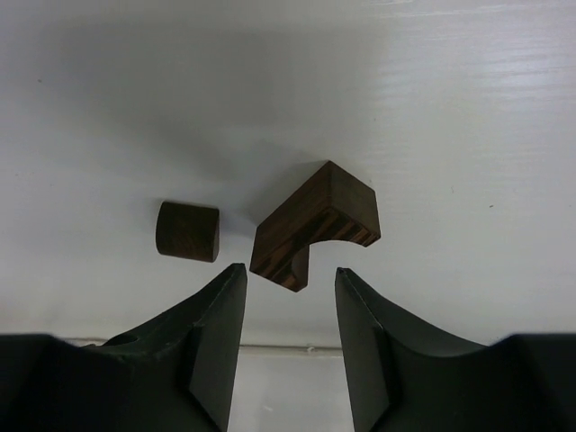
If the dark brown arch-shaped block located at 333,207 were turned to face away from the small dark brown block located at 186,229, which way would it face in the image, left or right? right
If you traced a finger across the picture starting from its right side, would it hit the dark brown arch-shaped block located at 333,207 after the small dark brown block located at 186,229? no
